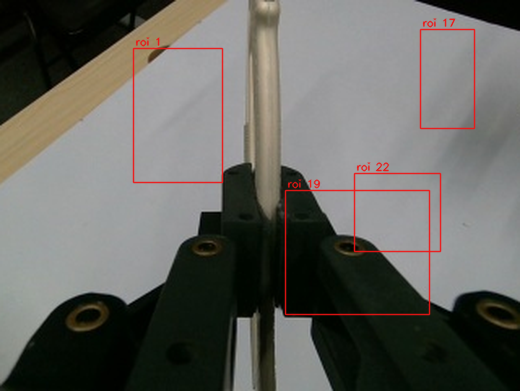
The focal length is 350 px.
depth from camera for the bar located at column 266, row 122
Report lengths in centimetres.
The depth at the bar located at column 266, row 122 is 8.9 cm.
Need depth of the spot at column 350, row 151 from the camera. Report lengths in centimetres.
The range from the camera to the spot at column 350, row 151 is 35.1 cm.
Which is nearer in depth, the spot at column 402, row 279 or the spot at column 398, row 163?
In the depth comparison of the spot at column 402, row 279 and the spot at column 398, row 163, the closer one is the spot at column 402, row 279.
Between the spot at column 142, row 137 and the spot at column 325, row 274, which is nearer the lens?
Between the spot at column 325, row 274 and the spot at column 142, row 137, the lens is nearest to the spot at column 325, row 274.
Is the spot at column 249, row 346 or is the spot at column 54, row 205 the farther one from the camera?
Between the spot at column 249, row 346 and the spot at column 54, row 205, the object deeper in the scene is the spot at column 54, row 205.
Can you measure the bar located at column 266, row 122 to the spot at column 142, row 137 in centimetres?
Straight-line distance, the bar located at column 266, row 122 to the spot at column 142, row 137: 30.6 cm.
